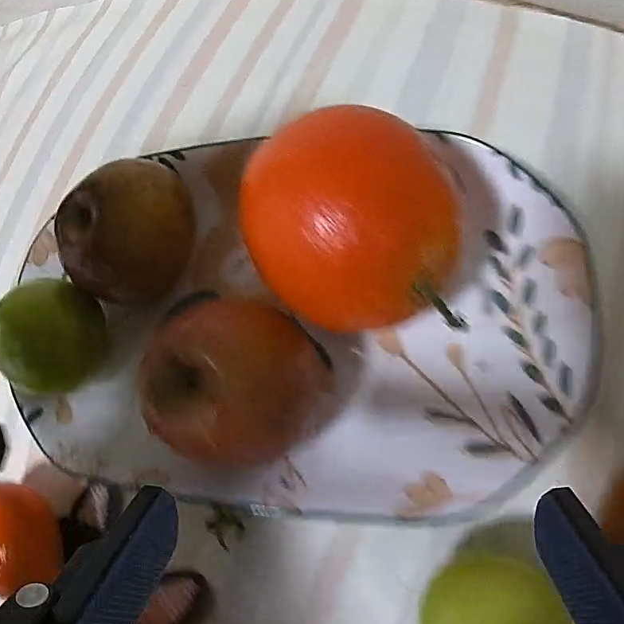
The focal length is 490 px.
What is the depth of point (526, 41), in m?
0.21
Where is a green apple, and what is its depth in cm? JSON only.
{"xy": [48, 336], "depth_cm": 17.5}
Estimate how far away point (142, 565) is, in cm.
9.0
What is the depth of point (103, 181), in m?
0.17
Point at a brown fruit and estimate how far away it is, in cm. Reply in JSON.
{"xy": [127, 228], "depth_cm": 16.9}
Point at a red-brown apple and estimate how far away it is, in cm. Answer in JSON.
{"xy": [231, 380], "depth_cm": 14.4}
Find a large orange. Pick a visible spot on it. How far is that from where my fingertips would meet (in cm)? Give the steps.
Where the fingertips would meet: pixel (357, 493), depth ~ 12.9 cm
Large orange: pixel (350, 216), depth ~ 13.3 cm
Forward = object depth - fingertip depth = 13.3 - 12.9 = 0.4 cm
Right of the fingertips ~ -0.2 cm
Down from the fingertips ~ -7.6 cm
Distance = sqrt(forward**2 + right**2 + down**2) = sqrt(0.4**2 + (-0.2)**2 + (-7.6)**2) = 7.6 cm
